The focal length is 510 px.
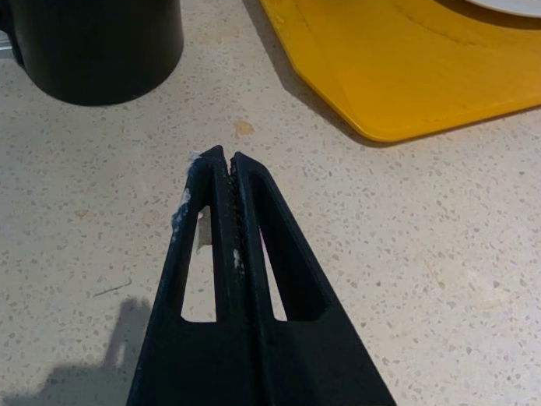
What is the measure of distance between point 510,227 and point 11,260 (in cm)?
33.3

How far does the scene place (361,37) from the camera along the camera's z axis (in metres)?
0.441

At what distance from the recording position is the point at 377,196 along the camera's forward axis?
371 mm

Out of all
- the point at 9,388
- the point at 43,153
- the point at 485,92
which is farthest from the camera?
the point at 485,92

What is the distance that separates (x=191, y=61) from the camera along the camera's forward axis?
0.407 metres

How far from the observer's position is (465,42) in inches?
17.79

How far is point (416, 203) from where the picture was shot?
37.3 cm

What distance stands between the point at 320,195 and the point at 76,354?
0.191 m

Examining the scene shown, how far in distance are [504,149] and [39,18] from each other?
34.1cm

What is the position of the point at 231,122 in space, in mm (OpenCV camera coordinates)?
(-30, -61, 383)

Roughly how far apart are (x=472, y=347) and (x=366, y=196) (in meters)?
0.112

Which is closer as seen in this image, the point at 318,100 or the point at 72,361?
the point at 72,361

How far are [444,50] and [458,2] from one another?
0.062m

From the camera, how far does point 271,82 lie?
0.407m

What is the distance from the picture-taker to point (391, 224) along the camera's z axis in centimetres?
36.2

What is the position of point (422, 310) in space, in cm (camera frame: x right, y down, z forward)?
(9.1, 6.6, 33.6)

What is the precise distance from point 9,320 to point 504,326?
0.302 metres

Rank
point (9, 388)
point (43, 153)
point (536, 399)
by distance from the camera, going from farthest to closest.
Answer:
point (43, 153) → point (536, 399) → point (9, 388)

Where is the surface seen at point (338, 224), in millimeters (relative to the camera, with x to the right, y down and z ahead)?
(43, 14, 356)

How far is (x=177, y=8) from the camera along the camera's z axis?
1.216ft

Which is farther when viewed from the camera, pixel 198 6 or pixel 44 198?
pixel 198 6

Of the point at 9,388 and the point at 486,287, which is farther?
the point at 486,287

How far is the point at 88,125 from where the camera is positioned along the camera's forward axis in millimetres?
363
